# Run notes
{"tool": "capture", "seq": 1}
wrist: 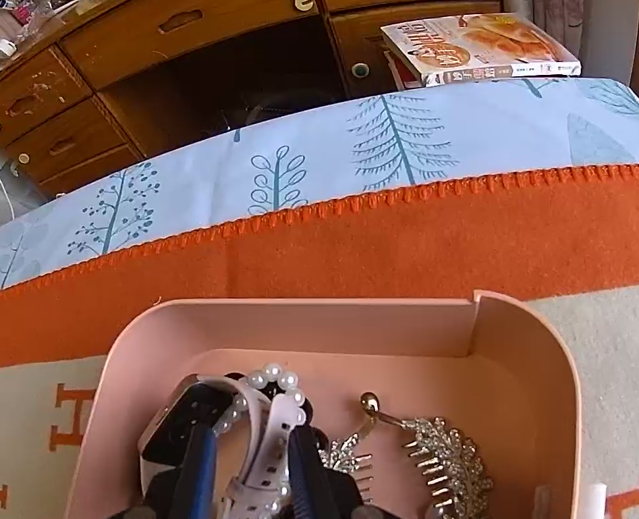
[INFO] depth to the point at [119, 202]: 0.29m.
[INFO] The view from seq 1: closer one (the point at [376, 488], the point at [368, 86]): The point at [376, 488].
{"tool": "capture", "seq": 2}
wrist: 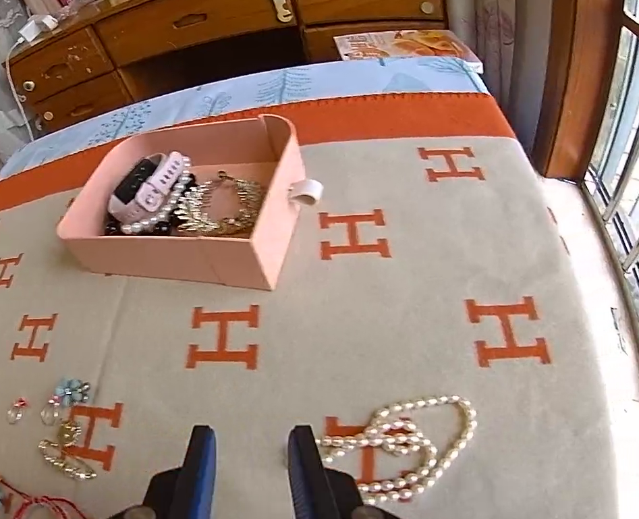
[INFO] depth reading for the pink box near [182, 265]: 0.26m.
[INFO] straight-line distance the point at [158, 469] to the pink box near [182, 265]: 0.13m.
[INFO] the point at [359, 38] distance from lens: 0.74m.
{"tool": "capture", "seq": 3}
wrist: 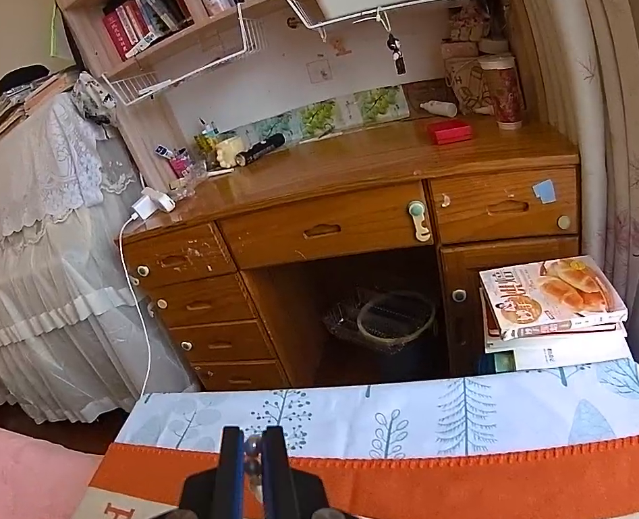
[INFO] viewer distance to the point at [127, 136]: 1.17m.
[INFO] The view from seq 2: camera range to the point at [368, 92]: 0.41m.
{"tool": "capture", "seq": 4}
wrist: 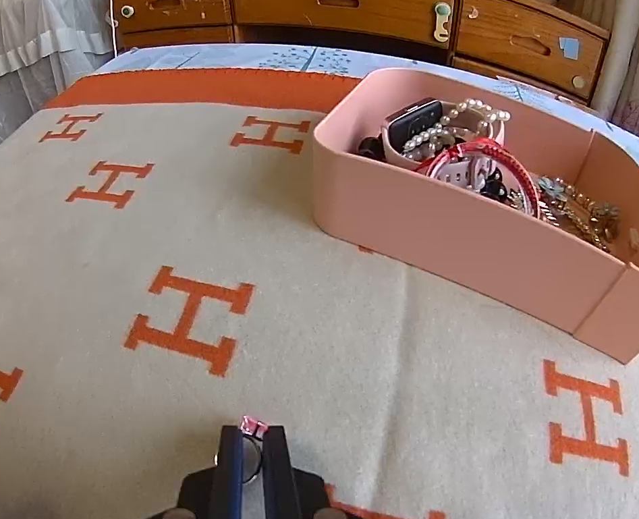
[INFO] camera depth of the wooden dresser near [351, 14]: 0.80m.
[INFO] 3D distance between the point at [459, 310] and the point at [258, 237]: 0.10m.
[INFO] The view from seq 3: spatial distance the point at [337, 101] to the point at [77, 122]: 0.81m.
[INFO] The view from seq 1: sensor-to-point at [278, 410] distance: 0.13m.
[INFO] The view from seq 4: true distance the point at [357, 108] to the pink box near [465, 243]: 0.10m.
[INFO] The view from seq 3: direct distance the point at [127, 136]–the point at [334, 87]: 0.67m.
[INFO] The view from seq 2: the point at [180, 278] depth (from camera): 0.28m.
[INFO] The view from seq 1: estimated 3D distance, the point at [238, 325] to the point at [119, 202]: 0.19m.
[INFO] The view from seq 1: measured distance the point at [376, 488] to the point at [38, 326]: 0.24m.
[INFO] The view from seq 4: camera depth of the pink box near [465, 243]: 0.16m.
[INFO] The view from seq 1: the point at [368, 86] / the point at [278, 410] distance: 0.78m.
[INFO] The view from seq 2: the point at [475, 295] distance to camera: 0.24m.
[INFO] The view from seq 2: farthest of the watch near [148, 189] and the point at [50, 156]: The point at [50, 156].
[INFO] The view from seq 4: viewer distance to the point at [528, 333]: 0.16m.
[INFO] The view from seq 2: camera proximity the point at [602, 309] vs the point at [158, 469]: The point at [158, 469].
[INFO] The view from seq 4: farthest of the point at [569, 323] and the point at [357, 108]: The point at [357, 108].
